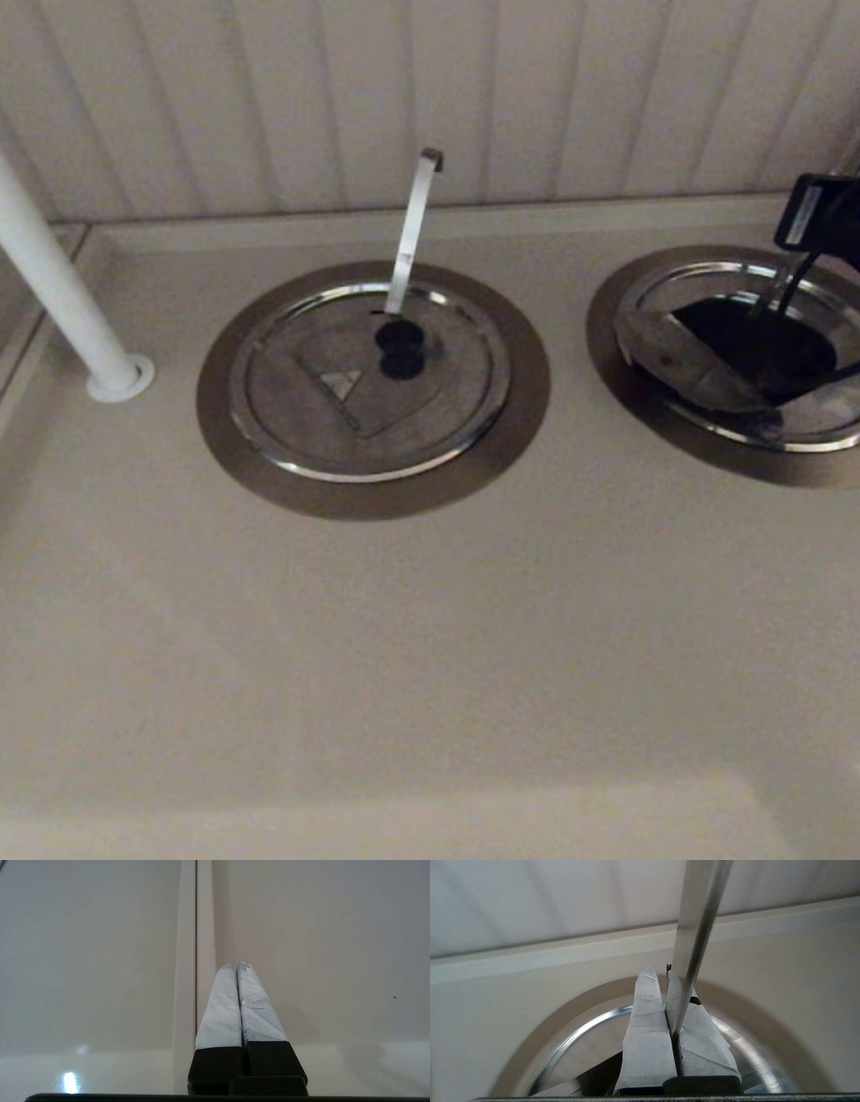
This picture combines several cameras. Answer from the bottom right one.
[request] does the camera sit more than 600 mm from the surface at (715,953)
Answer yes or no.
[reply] no
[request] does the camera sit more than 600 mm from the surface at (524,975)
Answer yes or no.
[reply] no
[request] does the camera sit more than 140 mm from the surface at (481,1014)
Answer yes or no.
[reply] yes
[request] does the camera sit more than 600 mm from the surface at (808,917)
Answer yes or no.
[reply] no
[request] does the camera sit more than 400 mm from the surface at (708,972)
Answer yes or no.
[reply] no
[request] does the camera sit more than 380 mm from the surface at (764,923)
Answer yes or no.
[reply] no
